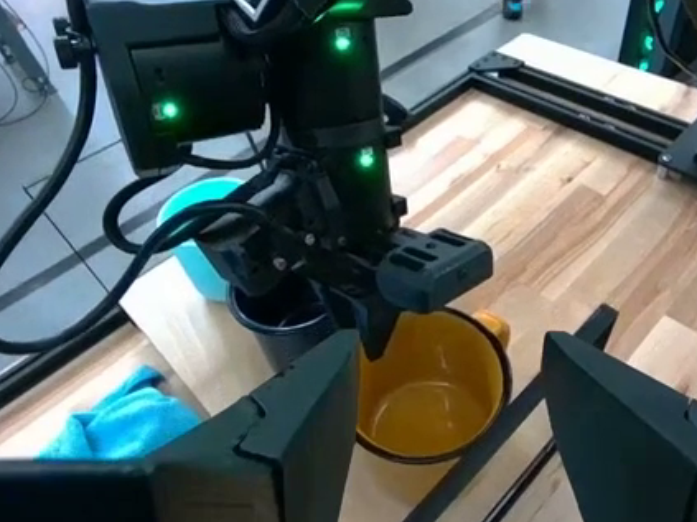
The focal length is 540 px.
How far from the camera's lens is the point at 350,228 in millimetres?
284

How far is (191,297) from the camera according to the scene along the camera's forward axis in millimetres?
545

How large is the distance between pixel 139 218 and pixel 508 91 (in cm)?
181.9

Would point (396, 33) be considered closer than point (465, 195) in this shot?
No

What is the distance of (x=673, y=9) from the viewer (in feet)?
4.368

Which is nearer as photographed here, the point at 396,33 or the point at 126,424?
the point at 126,424

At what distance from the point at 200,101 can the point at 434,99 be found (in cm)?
56.6

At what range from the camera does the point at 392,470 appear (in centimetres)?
38.9

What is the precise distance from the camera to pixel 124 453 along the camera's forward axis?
442 mm

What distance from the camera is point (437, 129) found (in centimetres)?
73.3

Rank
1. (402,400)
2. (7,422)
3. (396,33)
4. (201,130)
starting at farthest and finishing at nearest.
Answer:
1. (396,33)
2. (7,422)
3. (402,400)
4. (201,130)

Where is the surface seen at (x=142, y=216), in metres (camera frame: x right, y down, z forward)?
(-0.813, -0.177, 2.239)

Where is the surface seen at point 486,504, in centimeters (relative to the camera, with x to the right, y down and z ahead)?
(9.5, 16.8, 35.6)

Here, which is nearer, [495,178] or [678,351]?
[678,351]

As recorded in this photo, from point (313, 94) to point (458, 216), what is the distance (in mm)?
385

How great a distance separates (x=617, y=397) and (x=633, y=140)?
0.667 metres

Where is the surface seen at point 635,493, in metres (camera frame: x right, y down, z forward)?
(0.038, 0.031, 0.066)

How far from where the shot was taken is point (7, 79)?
3171 mm

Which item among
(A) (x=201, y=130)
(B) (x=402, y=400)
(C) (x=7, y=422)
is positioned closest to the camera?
(A) (x=201, y=130)

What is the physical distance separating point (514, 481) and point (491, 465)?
0.063 feet

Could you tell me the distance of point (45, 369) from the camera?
56.1 centimetres

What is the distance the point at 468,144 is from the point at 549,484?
0.447 m

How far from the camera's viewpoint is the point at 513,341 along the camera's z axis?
19.17 inches
